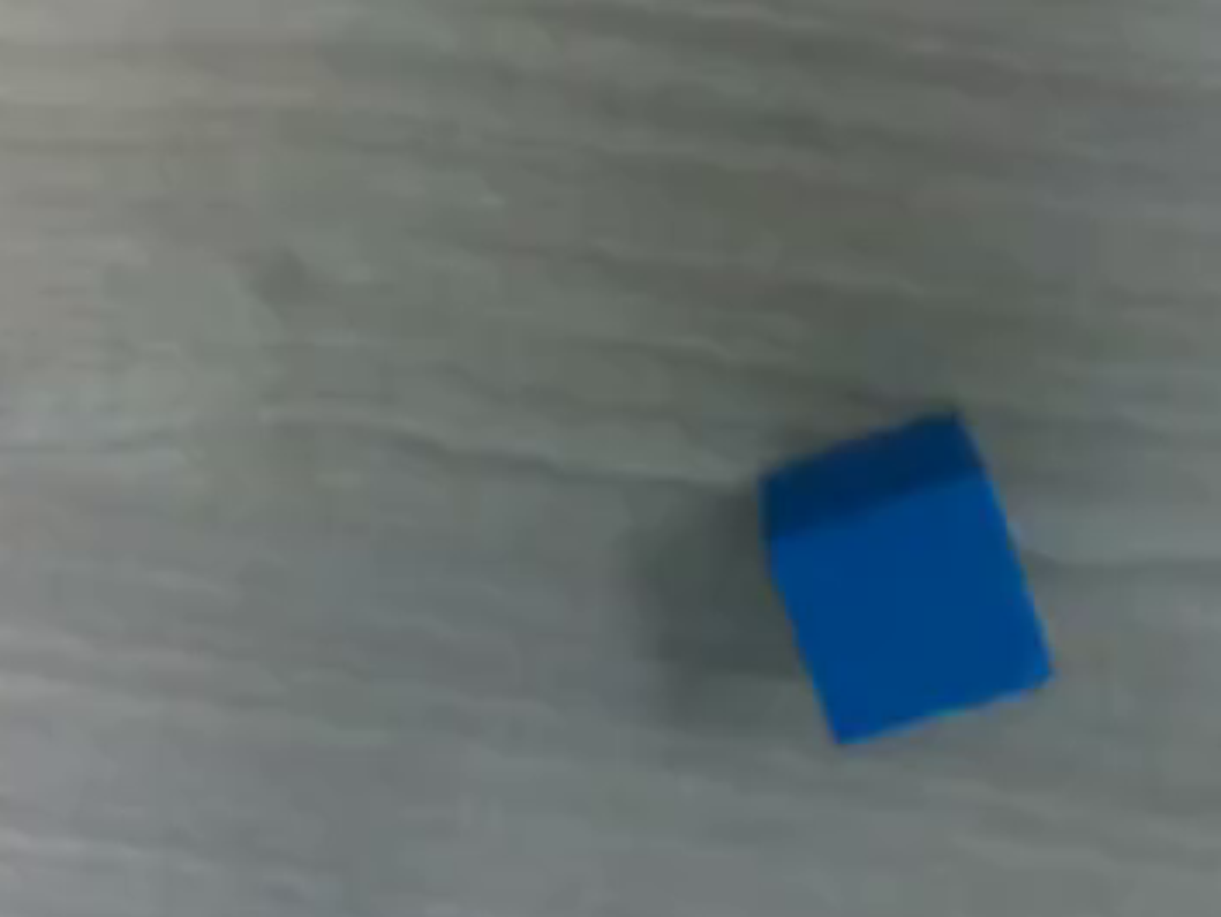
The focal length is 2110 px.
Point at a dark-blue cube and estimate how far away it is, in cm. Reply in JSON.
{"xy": [894, 565], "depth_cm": 22.5}
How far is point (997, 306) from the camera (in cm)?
24.4
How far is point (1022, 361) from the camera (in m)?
0.25
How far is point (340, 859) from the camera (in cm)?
26.5
